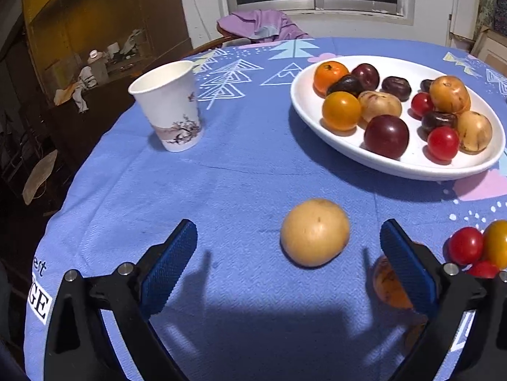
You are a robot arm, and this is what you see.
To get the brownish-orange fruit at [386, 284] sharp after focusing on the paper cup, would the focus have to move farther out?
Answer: no
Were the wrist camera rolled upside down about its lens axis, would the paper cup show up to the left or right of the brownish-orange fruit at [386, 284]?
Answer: right
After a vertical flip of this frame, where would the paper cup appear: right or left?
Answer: left
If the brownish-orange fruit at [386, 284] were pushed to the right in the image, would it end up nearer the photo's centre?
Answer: no
